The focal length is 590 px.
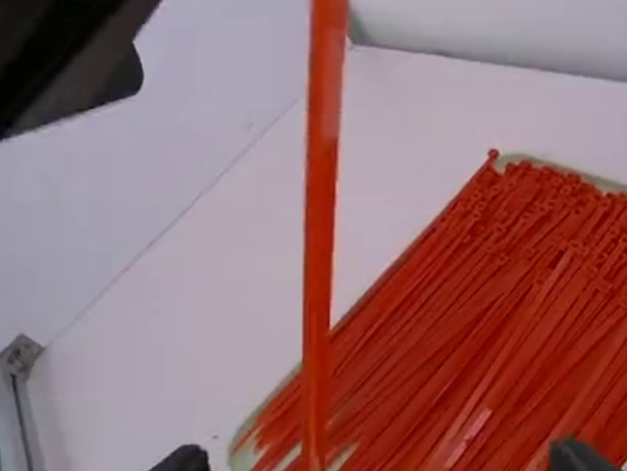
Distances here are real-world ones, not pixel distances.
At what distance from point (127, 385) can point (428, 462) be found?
38.7cm

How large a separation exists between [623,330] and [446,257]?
165 mm

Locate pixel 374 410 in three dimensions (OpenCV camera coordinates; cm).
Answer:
(4.7, 13.3, 43.6)

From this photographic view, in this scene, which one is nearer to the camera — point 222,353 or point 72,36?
point 72,36

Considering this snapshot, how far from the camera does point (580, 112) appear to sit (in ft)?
1.728

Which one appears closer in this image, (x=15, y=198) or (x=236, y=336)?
(x=236, y=336)

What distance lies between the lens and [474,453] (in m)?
0.363

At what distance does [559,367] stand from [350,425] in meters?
0.162

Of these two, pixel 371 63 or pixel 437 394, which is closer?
pixel 437 394

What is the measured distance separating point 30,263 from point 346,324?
46.5 centimetres

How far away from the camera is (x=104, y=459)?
1.930 ft

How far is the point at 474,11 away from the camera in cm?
65.3

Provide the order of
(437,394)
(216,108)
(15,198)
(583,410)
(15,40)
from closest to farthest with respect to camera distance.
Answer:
(15,40) → (583,410) → (437,394) → (15,198) → (216,108)

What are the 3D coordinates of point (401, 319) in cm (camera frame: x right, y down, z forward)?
(7.3, 6.9, 47.4)

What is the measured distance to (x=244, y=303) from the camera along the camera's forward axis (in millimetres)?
625

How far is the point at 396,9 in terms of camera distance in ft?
2.544

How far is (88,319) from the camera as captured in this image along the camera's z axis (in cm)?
79.5

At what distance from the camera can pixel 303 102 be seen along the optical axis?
2.833 feet

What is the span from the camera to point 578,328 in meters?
0.375

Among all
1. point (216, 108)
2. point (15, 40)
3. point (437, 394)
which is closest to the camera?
point (15, 40)

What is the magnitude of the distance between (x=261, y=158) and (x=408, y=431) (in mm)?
499

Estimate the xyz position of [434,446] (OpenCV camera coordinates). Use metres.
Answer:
(0.082, 0.144, 0.386)

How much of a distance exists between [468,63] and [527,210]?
0.935 feet
